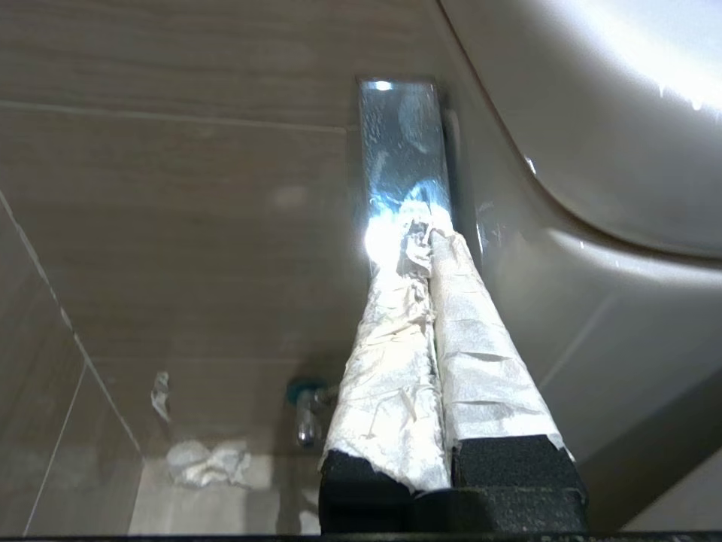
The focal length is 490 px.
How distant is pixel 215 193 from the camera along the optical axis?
393mm

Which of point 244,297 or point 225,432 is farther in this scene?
point 225,432

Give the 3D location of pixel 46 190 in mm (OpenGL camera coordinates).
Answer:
(-243, 62, -379)

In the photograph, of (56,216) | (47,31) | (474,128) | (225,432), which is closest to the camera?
(474,128)

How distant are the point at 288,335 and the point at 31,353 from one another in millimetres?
233

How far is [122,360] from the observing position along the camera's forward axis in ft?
1.793

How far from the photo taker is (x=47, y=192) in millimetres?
379

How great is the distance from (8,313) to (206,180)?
19.3 cm

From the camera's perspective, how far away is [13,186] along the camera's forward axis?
0.373 metres

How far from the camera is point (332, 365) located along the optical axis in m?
0.569

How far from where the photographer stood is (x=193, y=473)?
2.307 ft

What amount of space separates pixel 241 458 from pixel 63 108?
544mm

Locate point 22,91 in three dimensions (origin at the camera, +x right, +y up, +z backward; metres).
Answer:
(-0.223, 0.118, -0.324)

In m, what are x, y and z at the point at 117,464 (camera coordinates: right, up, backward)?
(-0.321, -0.256, -0.640)

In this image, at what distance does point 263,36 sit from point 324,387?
16.23 inches

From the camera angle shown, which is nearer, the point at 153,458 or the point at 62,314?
the point at 62,314

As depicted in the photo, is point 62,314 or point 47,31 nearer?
point 47,31

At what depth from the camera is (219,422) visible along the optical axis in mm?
663

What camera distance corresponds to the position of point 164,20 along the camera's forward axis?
303 millimetres

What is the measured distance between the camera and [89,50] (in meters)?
0.310

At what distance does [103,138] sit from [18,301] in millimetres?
165

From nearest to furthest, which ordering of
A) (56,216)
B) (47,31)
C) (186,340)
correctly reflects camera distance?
(47,31) → (56,216) → (186,340)

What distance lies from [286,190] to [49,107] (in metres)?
0.170
